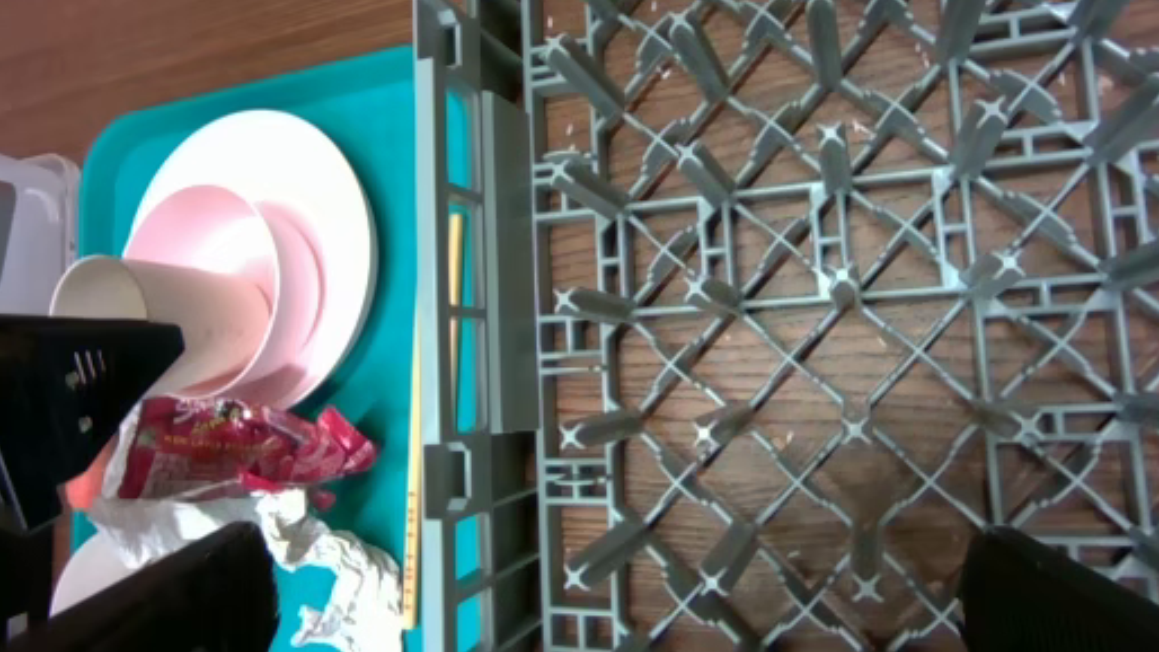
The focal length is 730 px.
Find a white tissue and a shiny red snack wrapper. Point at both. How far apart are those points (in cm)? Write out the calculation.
White tissue: at (152, 526), depth ~ 37.6 cm
Shiny red snack wrapper: at (215, 447), depth ~ 39.6 cm
Difference across the image ~ 4.3 cm
Depth difference = 39.6 - 37.6 = 2.0 cm
Total distance = sqrt(difference across the image**2 + depth difference**2) = sqrt(4.3**2 + 2.0**2) = 4.7 cm
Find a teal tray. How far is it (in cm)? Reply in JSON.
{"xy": [350, 95], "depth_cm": 44.1}
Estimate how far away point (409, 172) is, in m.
0.420
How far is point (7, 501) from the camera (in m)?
0.260
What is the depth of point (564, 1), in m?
0.394
